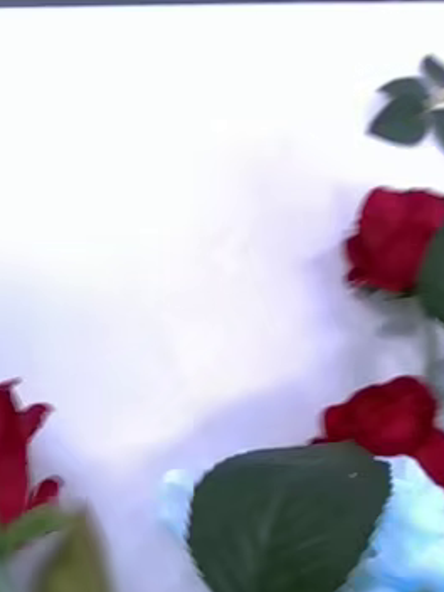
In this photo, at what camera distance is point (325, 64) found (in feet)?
1.86

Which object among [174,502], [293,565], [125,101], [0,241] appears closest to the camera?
[293,565]

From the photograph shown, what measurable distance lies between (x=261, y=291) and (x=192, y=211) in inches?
2.65

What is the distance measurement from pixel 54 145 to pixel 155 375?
15.5 centimetres

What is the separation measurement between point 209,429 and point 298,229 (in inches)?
6.59

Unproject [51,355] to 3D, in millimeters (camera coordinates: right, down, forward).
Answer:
(-87, 31, 333)

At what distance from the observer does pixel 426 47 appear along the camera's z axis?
25.76 inches

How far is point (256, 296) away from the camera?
16.15 inches

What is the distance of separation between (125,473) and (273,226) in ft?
0.66

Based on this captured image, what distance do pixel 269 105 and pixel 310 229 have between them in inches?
4.40

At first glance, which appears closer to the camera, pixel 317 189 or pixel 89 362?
pixel 89 362

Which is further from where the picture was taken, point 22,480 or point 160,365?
point 160,365

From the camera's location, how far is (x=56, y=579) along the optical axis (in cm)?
27.5

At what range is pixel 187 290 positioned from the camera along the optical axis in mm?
390

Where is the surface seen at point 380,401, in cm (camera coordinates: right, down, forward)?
(8.3, 5.5, 34.2)

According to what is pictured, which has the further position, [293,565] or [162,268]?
[162,268]

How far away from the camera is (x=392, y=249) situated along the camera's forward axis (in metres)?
0.42

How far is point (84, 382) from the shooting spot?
33.4 cm

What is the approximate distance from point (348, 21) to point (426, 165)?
163 millimetres

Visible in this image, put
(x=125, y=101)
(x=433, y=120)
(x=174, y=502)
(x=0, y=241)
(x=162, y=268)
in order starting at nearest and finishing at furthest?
(x=174, y=502)
(x=0, y=241)
(x=162, y=268)
(x=125, y=101)
(x=433, y=120)

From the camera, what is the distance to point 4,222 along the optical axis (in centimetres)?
35.9

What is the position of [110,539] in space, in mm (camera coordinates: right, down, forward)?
(-52, 114, 301)

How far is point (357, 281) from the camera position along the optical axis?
446mm
